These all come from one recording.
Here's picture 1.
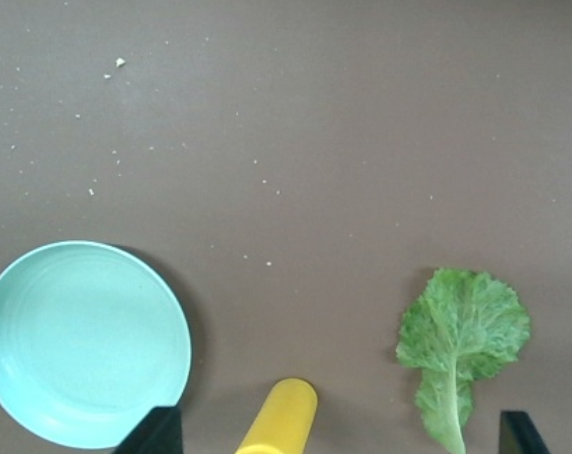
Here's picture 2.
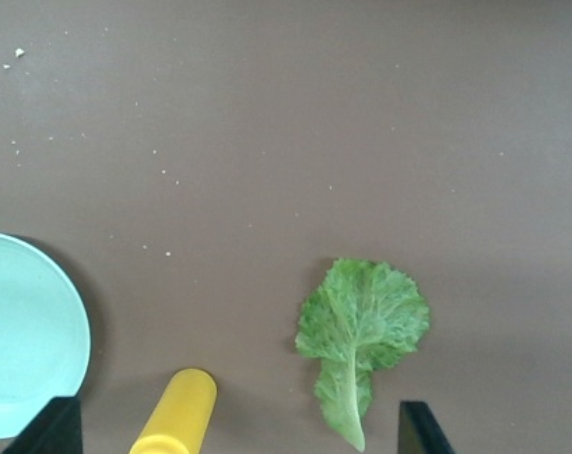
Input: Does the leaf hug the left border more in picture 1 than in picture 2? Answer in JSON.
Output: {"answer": "no"}
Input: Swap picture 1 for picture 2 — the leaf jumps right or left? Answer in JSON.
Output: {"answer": "left"}
